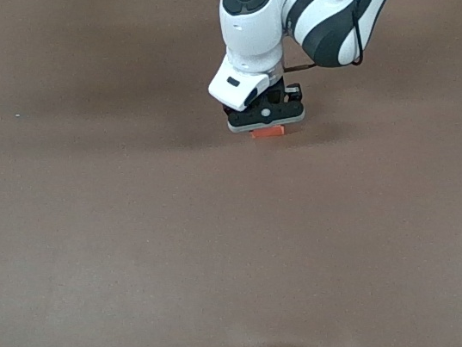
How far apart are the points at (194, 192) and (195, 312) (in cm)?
21.2
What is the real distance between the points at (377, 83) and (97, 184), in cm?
58.0
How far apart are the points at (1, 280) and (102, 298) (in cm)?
19.0
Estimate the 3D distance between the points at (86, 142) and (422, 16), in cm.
73.3
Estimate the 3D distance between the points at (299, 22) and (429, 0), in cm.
50.9
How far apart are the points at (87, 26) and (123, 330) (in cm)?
61.0
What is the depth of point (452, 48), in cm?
117.3
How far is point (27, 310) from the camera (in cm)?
100.3
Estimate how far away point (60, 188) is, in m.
1.08
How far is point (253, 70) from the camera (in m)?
0.84
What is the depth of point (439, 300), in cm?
99.8
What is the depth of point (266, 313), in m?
0.99
